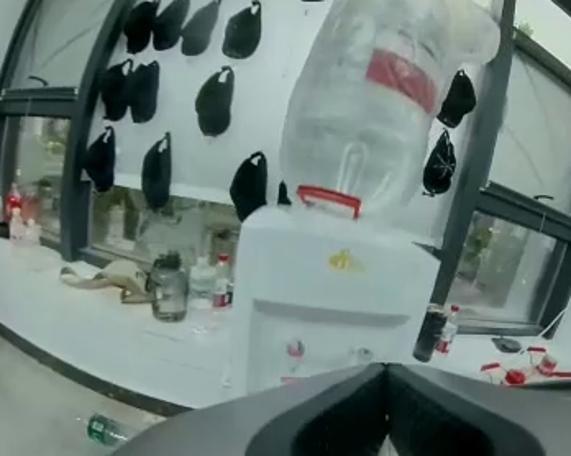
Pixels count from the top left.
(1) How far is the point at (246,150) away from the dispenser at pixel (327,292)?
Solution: 793 mm.
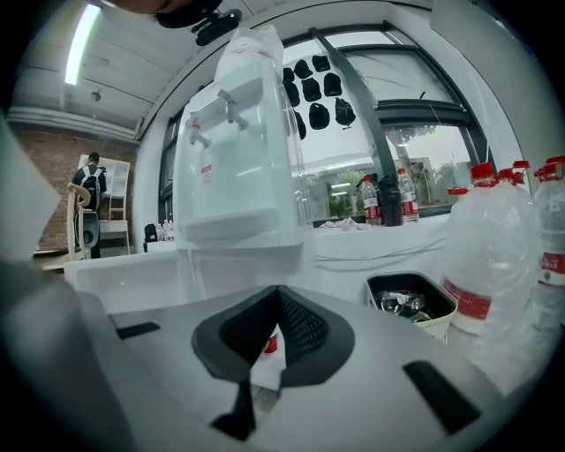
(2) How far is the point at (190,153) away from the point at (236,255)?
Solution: 290 mm.
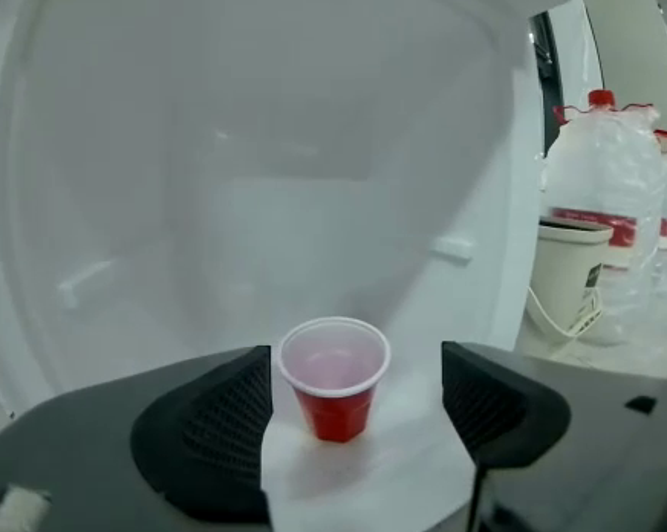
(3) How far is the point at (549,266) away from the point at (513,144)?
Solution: 221 mm.
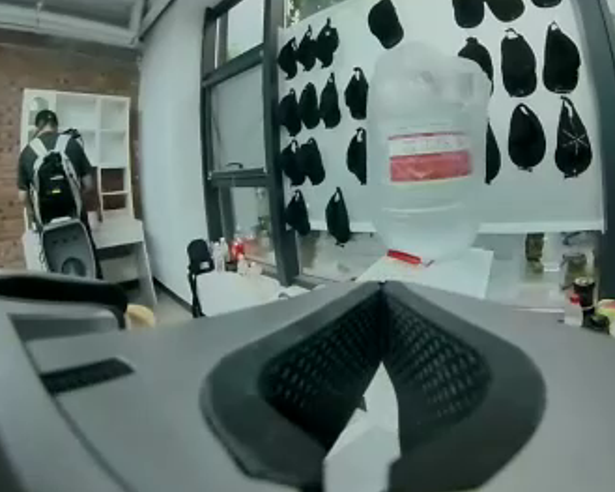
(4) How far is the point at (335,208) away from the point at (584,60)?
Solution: 1312 mm.
